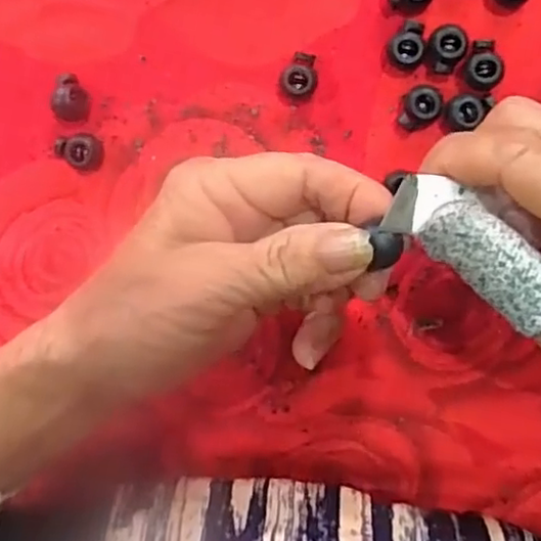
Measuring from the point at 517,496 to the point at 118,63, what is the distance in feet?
0.804

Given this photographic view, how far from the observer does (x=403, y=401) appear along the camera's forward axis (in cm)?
28.1

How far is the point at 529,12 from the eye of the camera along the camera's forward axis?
0.241 meters

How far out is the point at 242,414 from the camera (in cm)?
29.7

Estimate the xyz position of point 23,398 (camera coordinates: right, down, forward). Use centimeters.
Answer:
(-8.7, 4.3, 24.5)

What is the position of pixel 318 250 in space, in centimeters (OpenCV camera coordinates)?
(1.5, -0.8, 20.2)

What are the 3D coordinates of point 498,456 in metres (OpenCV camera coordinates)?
(0.095, 0.074, 0.282)

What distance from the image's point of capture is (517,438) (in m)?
0.280

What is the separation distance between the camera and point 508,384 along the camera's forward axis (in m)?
0.278

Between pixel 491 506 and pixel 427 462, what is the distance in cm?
3.1

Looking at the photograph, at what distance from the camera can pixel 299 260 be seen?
20.3cm

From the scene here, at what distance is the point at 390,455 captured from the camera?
28.4cm

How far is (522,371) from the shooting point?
0.908 feet

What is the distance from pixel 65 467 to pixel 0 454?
0.243 ft

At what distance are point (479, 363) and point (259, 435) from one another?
0.322 feet

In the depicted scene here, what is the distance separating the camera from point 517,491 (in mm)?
282
